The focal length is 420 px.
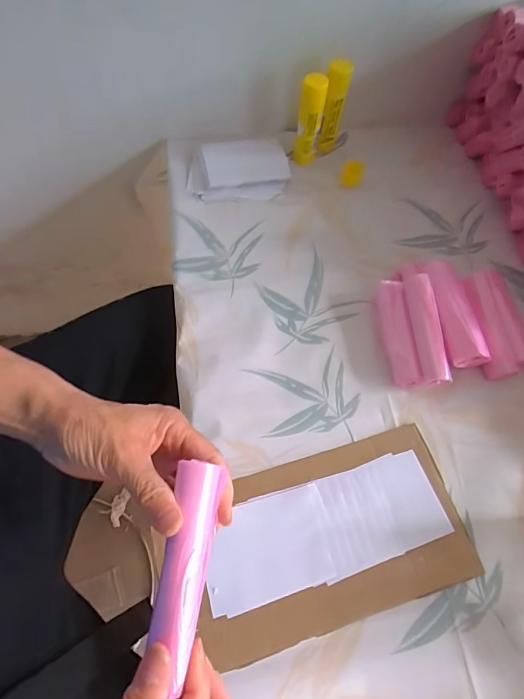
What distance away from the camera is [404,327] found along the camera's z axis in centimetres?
44.8

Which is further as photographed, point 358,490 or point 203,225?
point 203,225

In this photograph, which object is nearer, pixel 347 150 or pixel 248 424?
pixel 248 424

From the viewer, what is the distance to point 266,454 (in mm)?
411

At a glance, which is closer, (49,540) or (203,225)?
(49,540)

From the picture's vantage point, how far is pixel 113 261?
761 millimetres

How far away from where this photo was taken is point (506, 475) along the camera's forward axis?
40.8cm

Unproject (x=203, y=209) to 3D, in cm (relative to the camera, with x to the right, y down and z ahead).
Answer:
(-7.4, -17.8, 53.7)

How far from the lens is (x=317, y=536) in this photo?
1.240 feet

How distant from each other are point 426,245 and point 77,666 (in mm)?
553

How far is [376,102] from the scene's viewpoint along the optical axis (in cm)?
60.3

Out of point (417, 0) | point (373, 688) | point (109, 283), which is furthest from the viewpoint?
point (109, 283)

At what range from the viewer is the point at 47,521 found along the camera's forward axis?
0.356 meters

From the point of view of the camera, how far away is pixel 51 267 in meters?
0.750

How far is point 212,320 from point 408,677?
367 millimetres

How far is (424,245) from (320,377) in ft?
0.745

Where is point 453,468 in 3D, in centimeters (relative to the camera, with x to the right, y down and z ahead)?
(18.6, 11.6, 41.1)

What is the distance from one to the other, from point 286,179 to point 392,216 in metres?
0.144

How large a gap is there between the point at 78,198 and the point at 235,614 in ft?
1.999

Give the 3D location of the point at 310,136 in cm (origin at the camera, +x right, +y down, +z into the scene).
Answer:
(6.1, -27.0, 53.5)

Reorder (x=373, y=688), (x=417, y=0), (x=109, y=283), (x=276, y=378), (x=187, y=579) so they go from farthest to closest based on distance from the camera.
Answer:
(x=109, y=283) → (x=417, y=0) → (x=276, y=378) → (x=373, y=688) → (x=187, y=579)

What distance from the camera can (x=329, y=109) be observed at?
0.517 m

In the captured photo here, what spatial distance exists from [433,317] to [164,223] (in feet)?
1.566
